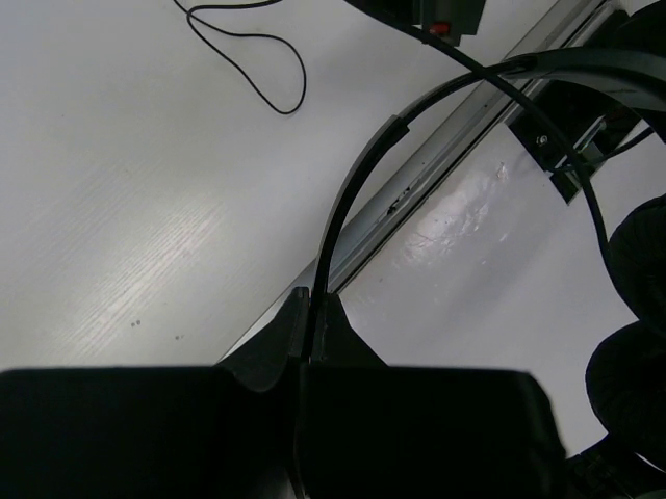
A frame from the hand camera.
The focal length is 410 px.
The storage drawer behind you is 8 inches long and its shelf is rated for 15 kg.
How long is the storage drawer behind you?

8 inches

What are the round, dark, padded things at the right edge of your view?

They look like the ear cushions of a pair of headphones.

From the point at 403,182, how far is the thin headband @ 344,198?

~32.1 cm

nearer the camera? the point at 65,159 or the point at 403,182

The point at 65,159

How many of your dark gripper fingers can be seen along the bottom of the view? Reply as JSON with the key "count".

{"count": 2}

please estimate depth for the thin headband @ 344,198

~12.7 cm

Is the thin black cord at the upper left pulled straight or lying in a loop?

It is lying in a loose loop.

